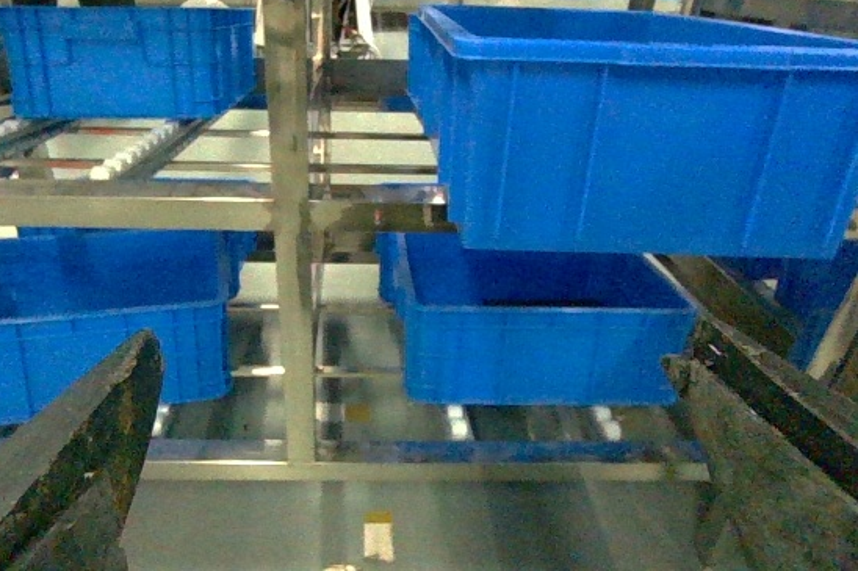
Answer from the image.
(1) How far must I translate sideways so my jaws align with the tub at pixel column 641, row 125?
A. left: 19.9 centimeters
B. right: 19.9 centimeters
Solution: B. right: 19.9 centimeters
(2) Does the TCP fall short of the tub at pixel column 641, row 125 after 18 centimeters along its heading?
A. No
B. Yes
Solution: B. Yes
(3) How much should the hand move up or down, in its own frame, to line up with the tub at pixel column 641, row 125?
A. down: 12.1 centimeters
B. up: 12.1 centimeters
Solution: A. down: 12.1 centimeters
